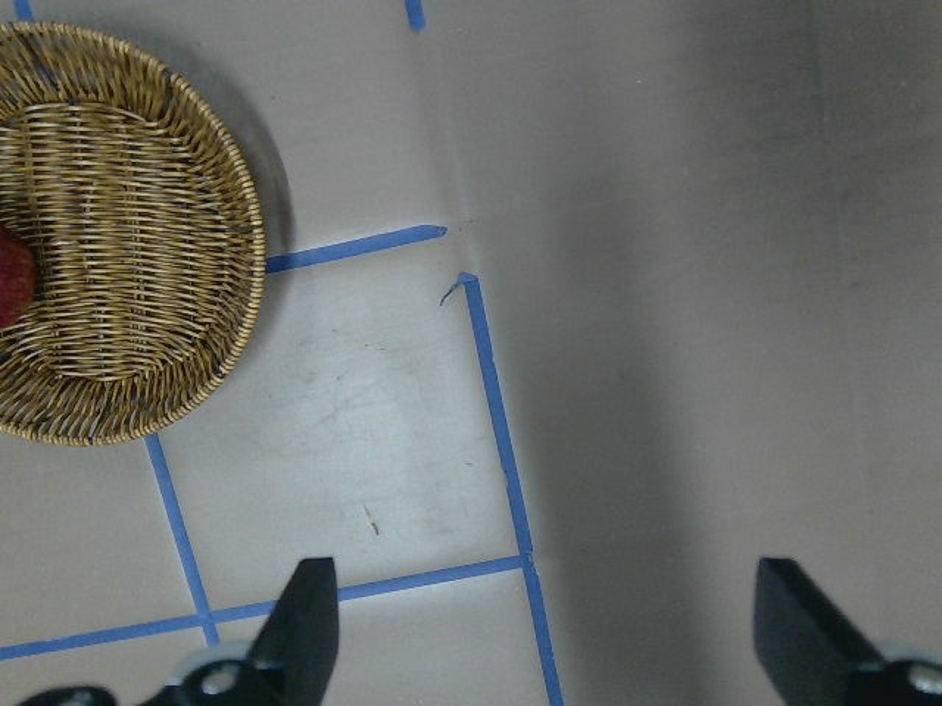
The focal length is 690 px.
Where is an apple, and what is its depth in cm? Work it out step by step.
Location: (18, 265)
Opposite edges: (17, 239), (17, 319)
Span in pixels = 319 − 239 = 80 px
True span ≈ 4.8 cm
Depth = focal length × true span ÷ span in pixels = 690 × 4.8 ÷ 80 = 41.4 cm
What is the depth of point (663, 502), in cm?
47.2
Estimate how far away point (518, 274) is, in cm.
44.3
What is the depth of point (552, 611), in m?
0.488
